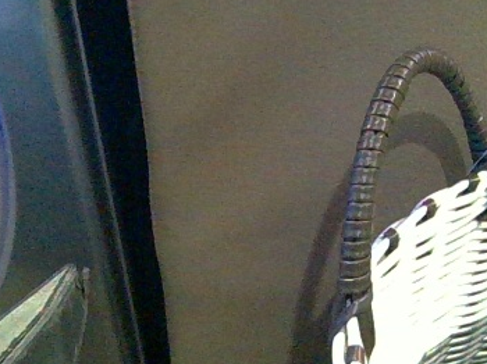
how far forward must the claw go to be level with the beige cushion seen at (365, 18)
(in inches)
~8.2 inches.
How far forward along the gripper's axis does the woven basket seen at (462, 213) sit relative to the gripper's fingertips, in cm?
~15.6 centimeters.
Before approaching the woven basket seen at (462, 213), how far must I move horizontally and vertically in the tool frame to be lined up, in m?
0.099 meters to the right; 0.102 meters down.
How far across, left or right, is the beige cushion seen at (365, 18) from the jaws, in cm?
4.8 centimeters to the right.
